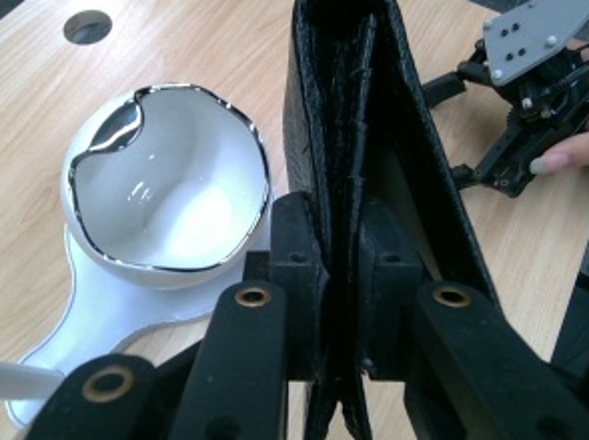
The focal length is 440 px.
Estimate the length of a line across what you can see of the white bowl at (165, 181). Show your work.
Real span ≈ 13.2 cm
Edge pixels: (118, 274), (213, 94)
Span in pixels = √((213 - 118)² + (274 - 94)²) = 204 px
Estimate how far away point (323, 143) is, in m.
0.09
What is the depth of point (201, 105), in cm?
30.0
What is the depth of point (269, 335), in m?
0.06
